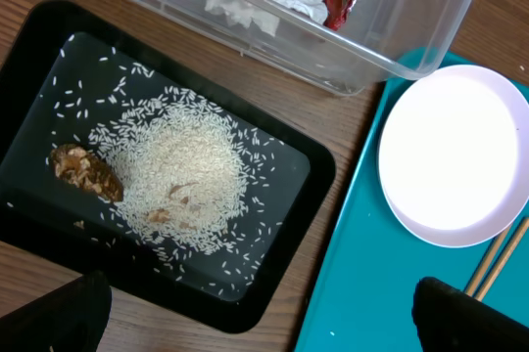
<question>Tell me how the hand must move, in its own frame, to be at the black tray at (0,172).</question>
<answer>Left by 22.4 cm, down by 4.3 cm, forward by 17.1 cm.</answer>
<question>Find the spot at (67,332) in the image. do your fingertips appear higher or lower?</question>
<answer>Higher.</answer>
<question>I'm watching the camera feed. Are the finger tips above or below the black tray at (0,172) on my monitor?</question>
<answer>Below.</answer>
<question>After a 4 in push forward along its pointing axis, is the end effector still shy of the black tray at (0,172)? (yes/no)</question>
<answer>Yes.</answer>
